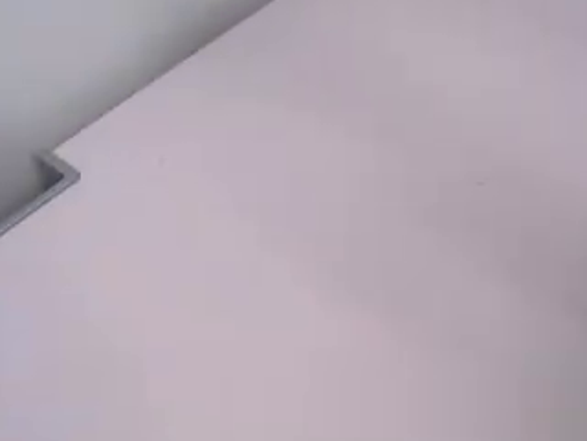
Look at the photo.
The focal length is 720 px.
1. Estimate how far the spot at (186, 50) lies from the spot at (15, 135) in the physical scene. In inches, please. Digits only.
5.3
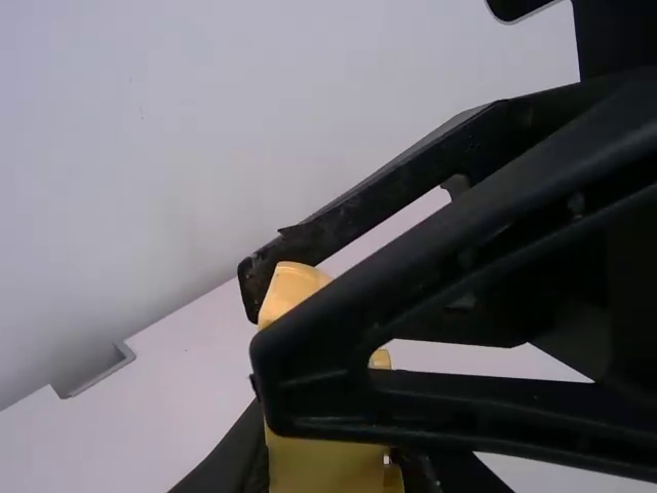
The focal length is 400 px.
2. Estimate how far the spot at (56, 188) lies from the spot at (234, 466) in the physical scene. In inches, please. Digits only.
14.1
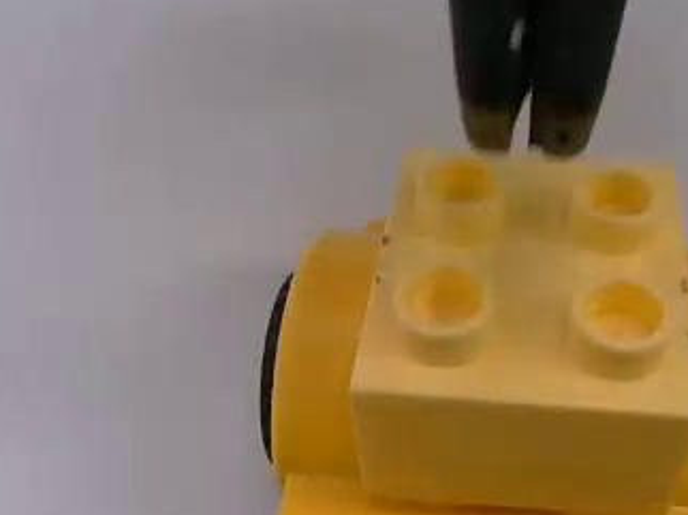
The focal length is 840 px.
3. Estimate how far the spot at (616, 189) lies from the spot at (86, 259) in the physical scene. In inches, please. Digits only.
3.7
